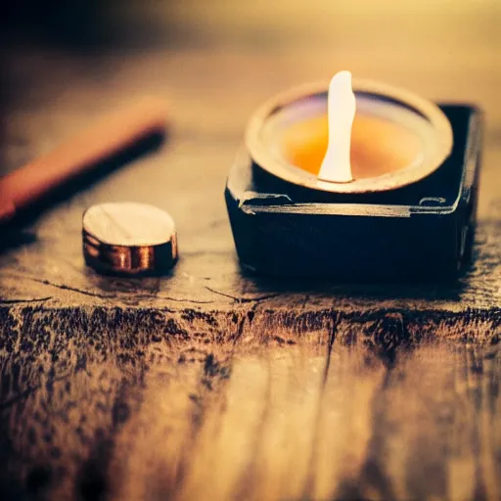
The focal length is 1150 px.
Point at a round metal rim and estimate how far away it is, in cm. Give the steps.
Location: (355, 185)
Edges: (246, 140), (451, 138)
Size in pixels = sqrt((451 - 246)^2 + (140 - 138)^2) = 205 px
Physical size ≈ 5.0 cm
Depth = focal length * physical size / size in pixels = 1150 * 5.0 / 205 = 28.0 cm
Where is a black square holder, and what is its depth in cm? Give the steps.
Location: (362, 220)
Edges: (233, 236), (476, 204)
Size in pixels = sqrt((476 - 233)^2 + (236 - 204)^2) = 245 px
Physical size ≈ 5.7 cm
Depth = focal length * physical size / size in pixels = 1150 * 5.7 / 245 = 26.8 cm
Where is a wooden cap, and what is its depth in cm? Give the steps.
Location: (129, 239)
Edges: (82, 232), (176, 246)
Size in pixels = sqrt((176 - 82)^2 + (246 - 232)^2) = 95 px
Physical size ≈ 2.3 cm
Depth = focal length * physical size / size in pixels = 1150 * 2.3 / 95 = 27.8 cm
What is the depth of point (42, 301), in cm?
27.2
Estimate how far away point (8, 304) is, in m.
0.271
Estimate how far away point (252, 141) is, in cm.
28.0
